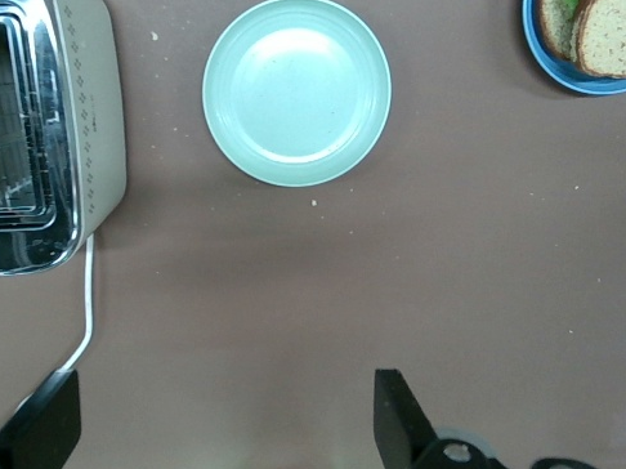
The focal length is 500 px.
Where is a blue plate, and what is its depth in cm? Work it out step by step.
Pixel: (298, 75)
Edge pixels: (204, 91), (390, 91)
Apparent size = 390 - 204 = 186 px
True size ≈ 19.8 cm
Distance from the camera = focal length × true size / apparent size = 500 × 19.8 / 186 = 53.2 cm
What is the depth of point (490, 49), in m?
0.543
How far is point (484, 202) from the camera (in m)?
0.586
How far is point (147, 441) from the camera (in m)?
0.653
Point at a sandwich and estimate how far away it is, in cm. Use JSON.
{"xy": [600, 5], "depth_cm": 47.5}
